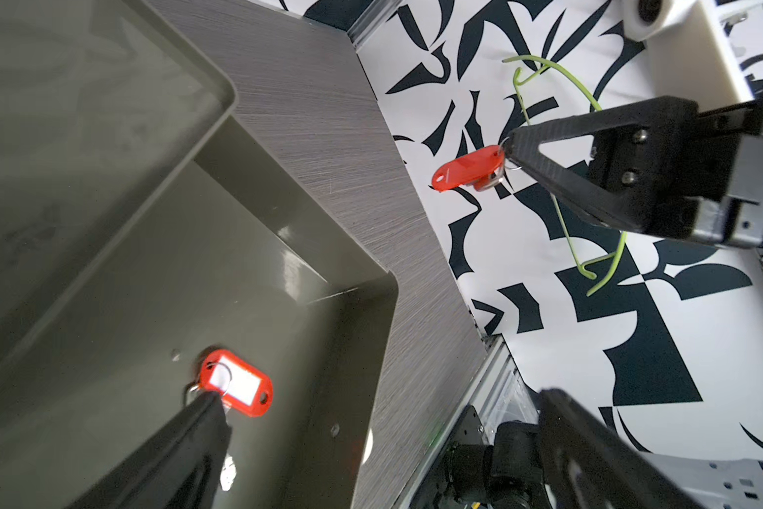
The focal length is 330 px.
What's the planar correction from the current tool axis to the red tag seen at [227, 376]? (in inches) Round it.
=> left: 3 in, down: 3 in
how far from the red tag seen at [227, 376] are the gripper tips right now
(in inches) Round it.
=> 5 in
